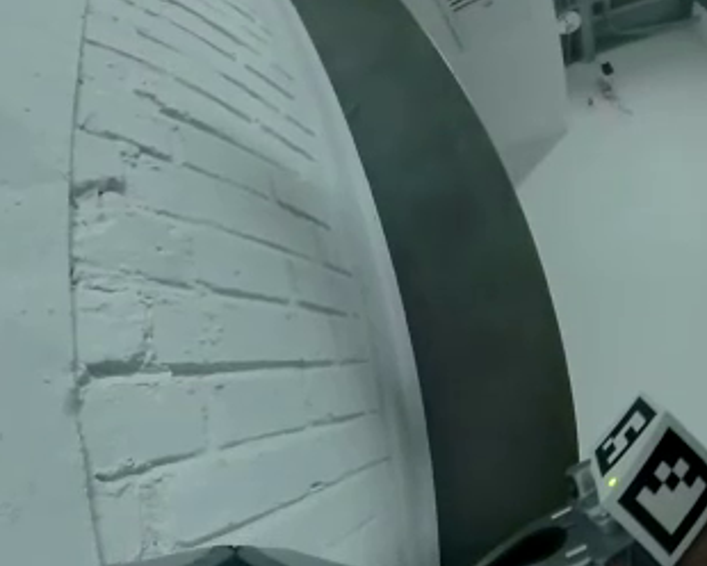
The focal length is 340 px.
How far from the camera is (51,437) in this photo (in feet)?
0.384

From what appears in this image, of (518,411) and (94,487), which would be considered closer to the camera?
(94,487)

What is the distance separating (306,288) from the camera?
0.386m

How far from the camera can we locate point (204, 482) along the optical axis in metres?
0.187

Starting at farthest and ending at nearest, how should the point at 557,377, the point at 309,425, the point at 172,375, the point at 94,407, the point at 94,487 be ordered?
the point at 557,377
the point at 309,425
the point at 172,375
the point at 94,407
the point at 94,487

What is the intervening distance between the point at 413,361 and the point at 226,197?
0.354m

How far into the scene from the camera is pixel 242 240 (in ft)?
1.061

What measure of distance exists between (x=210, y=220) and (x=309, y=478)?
25.3 centimetres

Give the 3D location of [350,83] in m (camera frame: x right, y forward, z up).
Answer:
(0.009, 0.709, 0.406)

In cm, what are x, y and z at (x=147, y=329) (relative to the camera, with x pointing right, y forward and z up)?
(-13.4, 19.8, -2.5)

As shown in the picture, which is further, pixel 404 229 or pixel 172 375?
pixel 404 229

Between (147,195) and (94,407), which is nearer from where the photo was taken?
(94,407)

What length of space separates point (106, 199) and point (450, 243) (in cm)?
46.3

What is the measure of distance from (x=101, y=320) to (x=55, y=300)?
31mm

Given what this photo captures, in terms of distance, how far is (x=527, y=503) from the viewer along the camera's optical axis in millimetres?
404

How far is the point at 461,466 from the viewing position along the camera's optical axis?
17.92 inches

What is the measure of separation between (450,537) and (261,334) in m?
0.418

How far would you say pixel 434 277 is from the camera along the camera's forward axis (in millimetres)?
548

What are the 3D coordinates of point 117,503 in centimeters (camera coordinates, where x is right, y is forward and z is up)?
(-12.7, 13.2, -11.8)

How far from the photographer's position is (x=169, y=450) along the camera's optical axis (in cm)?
17.6

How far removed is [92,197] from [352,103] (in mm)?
598

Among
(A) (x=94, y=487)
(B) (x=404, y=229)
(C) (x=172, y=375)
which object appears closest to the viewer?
(A) (x=94, y=487)

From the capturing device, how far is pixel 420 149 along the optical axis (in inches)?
23.91
